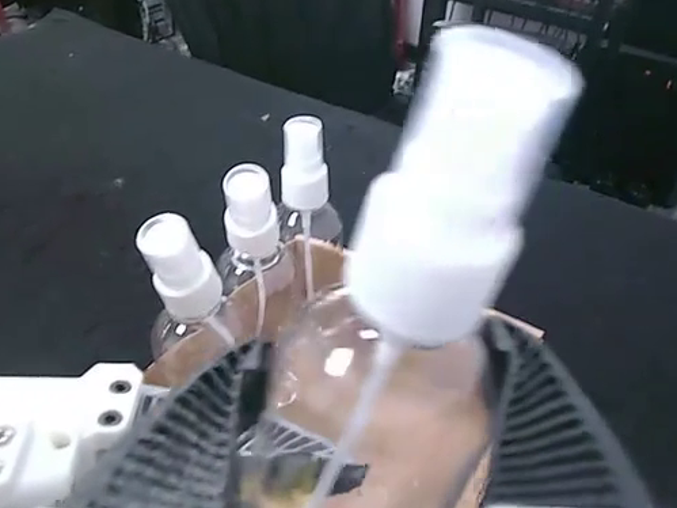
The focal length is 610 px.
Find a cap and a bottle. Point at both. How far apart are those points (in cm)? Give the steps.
Cap: at (189, 285), depth ≈ 21.6 cm
Bottle: at (347, 361), depth ≈ 10.3 cm
Gap in the image plane ≈ 5.8 cm
Depth gap = 21.6 - 10.3 = 11.3 cm
Total distance = √(gap in the image plane² + depth gap²) = √(5.8² + 11.3²) = 12.7 cm
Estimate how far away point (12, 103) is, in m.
0.529
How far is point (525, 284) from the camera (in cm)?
39.8
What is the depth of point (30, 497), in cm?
13.2
